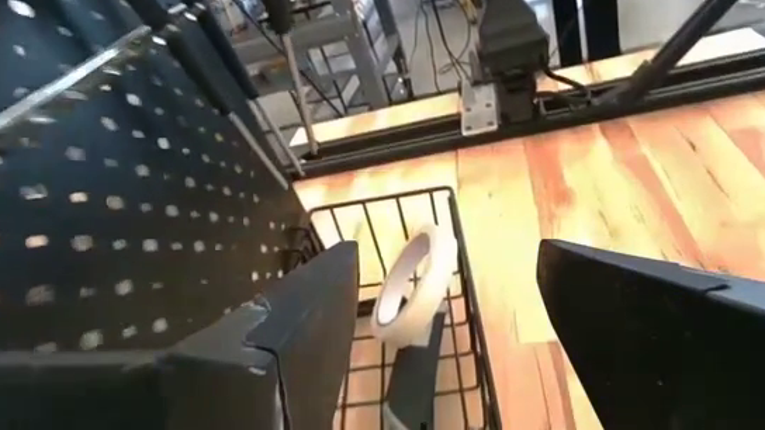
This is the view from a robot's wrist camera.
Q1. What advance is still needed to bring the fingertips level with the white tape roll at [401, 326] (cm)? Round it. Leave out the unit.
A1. 17

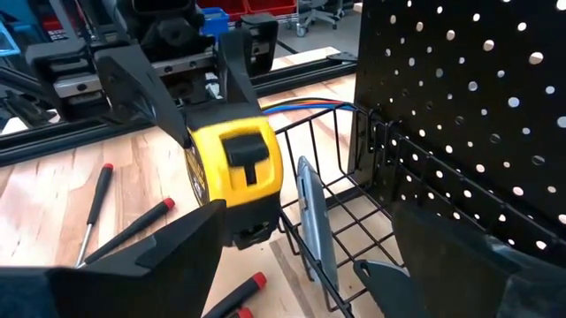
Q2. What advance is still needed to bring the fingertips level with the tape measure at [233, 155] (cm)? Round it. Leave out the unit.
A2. 6

